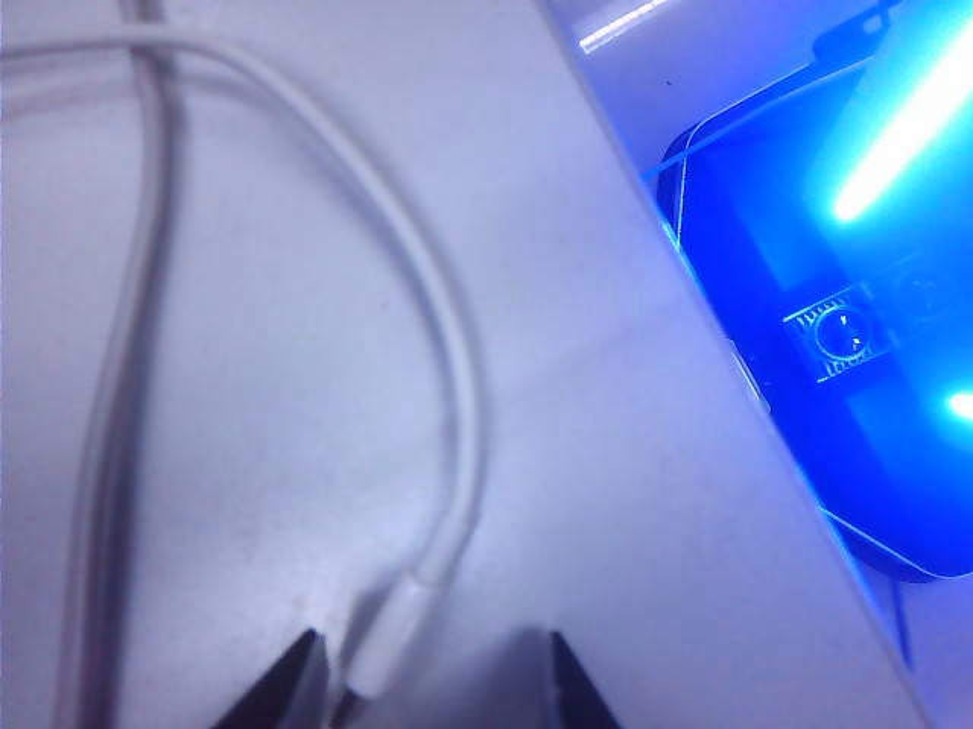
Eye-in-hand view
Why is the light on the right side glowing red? The light on the right isn't red; it glows bright blue.
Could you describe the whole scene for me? A smooth, pale surface fills most of the view, with white cabling looping across it and two dark gripper tips at the bottom edge. Beyond the surface's edge on the right is a dark, rounded object bathed in intense blue light, with very bright glowing spots.
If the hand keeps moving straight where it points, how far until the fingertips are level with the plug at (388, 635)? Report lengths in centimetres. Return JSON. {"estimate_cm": 0.9}
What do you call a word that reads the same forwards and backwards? A palindrome
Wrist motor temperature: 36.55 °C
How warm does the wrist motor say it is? The wrist motor reads 36.55 °C.
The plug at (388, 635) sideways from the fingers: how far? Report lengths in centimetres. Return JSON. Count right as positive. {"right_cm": -0.8}
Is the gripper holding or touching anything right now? The end of a white cable sits between the gripper's dark fingers, but it's not clear whether they are actually gripping it.
